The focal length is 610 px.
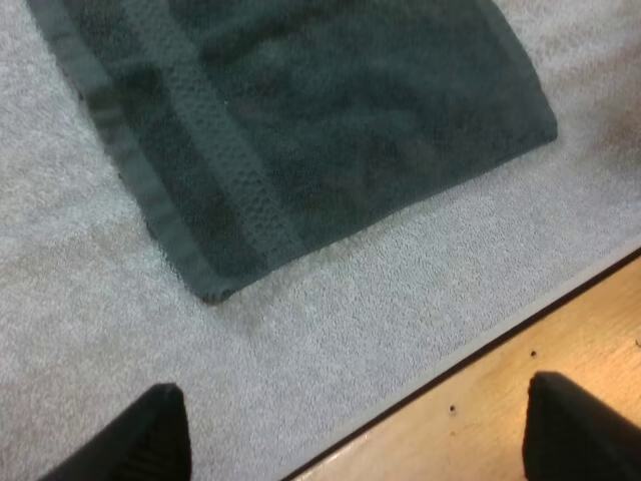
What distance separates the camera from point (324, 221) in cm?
36.9

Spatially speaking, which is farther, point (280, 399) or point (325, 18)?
point (325, 18)

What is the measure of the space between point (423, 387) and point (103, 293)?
0.19m

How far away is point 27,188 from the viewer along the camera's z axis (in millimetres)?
326

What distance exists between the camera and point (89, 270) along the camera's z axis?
325 millimetres

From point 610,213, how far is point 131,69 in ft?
1.09

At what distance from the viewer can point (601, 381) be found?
1.312ft

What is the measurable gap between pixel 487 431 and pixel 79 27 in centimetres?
33.7

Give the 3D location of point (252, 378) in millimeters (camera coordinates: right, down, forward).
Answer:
(-45, 70, 336)

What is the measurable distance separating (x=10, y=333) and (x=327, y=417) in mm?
170

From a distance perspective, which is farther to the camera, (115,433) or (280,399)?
(280,399)

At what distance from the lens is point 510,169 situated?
16.46 inches

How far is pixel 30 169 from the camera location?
329 millimetres

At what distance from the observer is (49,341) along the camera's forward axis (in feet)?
1.02

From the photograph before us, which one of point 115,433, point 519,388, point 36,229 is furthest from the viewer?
point 519,388

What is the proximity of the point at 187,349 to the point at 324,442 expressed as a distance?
9.1cm

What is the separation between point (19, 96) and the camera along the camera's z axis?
0.34m

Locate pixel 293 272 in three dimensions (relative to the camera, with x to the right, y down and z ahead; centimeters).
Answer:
(-2.3, 1.2, 35.8)

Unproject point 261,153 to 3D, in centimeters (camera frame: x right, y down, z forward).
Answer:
(-4.3, -5.9, 36.8)

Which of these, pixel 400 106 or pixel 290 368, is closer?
pixel 290 368

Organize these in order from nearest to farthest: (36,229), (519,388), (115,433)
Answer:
1. (115,433)
2. (36,229)
3. (519,388)

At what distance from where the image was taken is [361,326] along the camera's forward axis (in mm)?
362

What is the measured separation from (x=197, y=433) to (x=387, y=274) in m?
0.14
